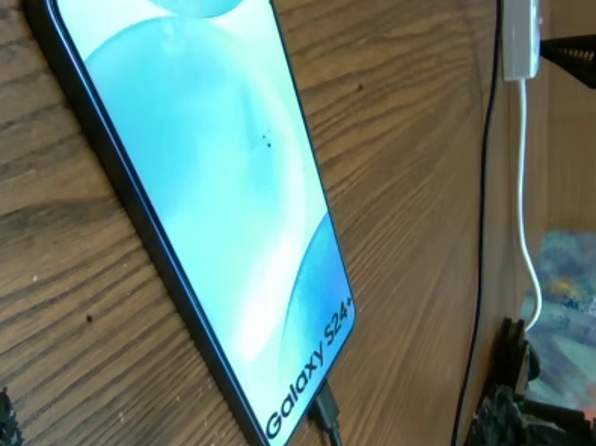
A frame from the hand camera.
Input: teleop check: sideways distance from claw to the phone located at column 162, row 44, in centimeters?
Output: 2.0 centimeters left
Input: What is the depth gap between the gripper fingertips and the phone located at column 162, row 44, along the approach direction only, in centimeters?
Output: 5.1 centimeters
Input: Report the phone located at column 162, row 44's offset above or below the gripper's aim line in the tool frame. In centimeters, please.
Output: 6.5 centimeters up
